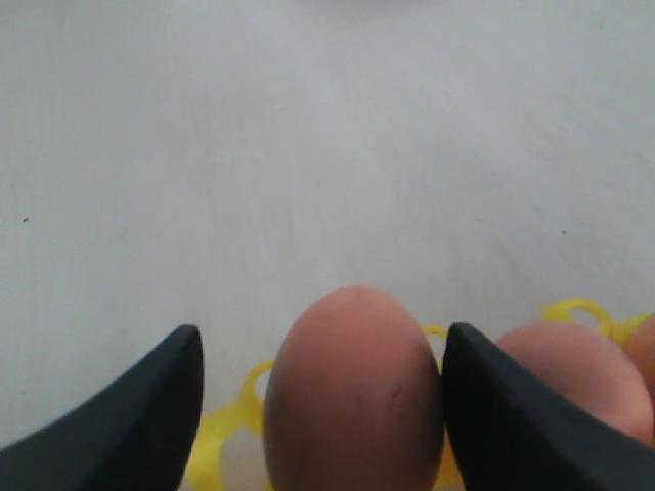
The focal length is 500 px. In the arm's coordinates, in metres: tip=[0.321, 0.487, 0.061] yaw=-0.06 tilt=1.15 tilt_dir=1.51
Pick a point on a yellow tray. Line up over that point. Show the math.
Yellow tray: at (208, 445)
Where the gripper would land: (323, 358)
Offset right in the image ≈ -0.031 m
Offset up in the image ≈ -0.006 m
Image right, in the arm's axes = (cos(yaw), sin(yaw)) = (cos(-0.06), sin(-0.06)) = (0.998, -0.060)
Image up, in the arm's axes = (-sin(yaw), cos(yaw)) = (0.060, 0.998)
Move = offset right · image right + offset up · image up = -0.031 · (0.998, -0.060) + (-0.006) · (0.060, 0.998) = (-0.031, -0.004) m
New position = tip + move = (0.321, 0.487) + (-0.031, -0.004) = (0.290, 0.483) m
Distance to move = √((-0.031)² + (-0.004)²) = 0.031 m
Lined up already (within 0.02 m)? 0.031 ≥ 0.02, so no
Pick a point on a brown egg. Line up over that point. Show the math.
Brown egg: at (353, 389)
Where the gripper would land: (323, 358)
Offset right in the image ≈ 0.006 m
Offset up in the image ≈ -0.016 m
Image right, in the arm's axes = (cos(yaw), sin(yaw)) = (cos(-0.06), sin(-0.06)) = (0.998, -0.060)
Image up, in the arm's axes = (-sin(yaw), cos(yaw)) = (0.060, 0.998)
Move = offset right · image right + offset up · image up = 0.006 · (0.998, -0.060) + (-0.016) · (0.060, 0.998) = (0.005, -0.016) m
New position = tip + move = (0.321, 0.487) + (0.005, -0.016) = (0.326, 0.471) m
Distance to move = √(0.005² + (-0.016)²) = 0.017 m
Lined up already (within 0.02 m)? 0.017 < 0.02, so yes
